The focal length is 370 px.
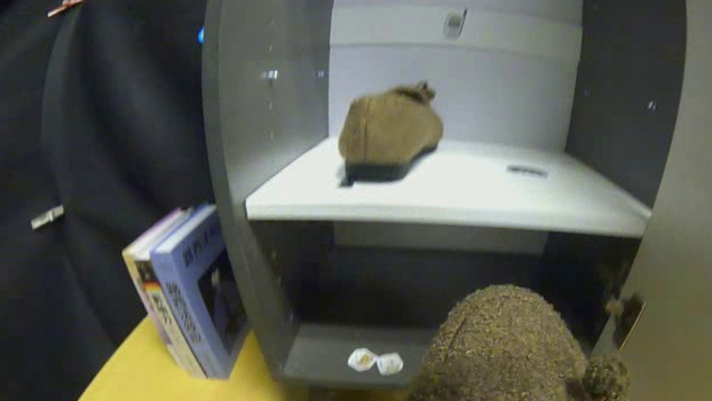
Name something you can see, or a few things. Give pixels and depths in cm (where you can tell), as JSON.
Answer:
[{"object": "small pom-pom", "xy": [607, 380]}, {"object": "shoe cabinet", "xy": [246, 87], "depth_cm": 26.5}]

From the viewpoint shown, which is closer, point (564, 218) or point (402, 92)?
point (564, 218)

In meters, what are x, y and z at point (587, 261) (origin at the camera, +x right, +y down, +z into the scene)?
(0.262, 0.070, 0.364)

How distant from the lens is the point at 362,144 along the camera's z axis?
274 millimetres

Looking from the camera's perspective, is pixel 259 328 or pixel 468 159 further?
pixel 468 159

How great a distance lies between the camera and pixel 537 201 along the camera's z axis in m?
0.259

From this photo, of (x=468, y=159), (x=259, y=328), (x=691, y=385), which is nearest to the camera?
(x=691, y=385)

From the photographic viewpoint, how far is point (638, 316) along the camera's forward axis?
24.7 centimetres

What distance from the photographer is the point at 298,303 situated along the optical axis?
1.344 ft

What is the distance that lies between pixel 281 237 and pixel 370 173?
129 millimetres

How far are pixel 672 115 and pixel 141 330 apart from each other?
827mm

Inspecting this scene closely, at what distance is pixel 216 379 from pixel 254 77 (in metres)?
0.456

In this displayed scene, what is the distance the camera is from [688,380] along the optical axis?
0.166 m

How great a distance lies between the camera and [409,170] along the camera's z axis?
329 millimetres

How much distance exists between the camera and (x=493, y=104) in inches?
18.26

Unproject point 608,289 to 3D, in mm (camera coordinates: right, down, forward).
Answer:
(254, 93, 308)

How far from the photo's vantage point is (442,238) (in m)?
0.569

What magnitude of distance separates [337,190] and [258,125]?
92 millimetres
